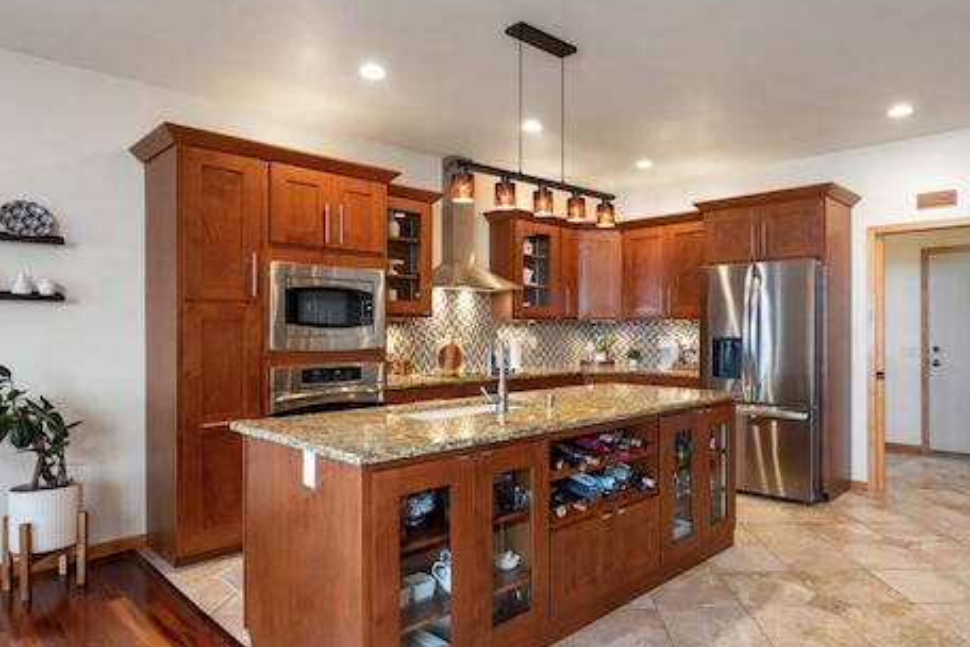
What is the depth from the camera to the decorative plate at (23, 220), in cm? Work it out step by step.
Edges: (0, 218), (56, 218)
Real size across the line of sight ≈ 31.7 cm
Size in the image = 56 - 0 = 56 px
Focal length ≈ 630 px
Distance from the camera = focal length · real size / size in the image = 630 · 31.7 / 56 = 356.6 cm
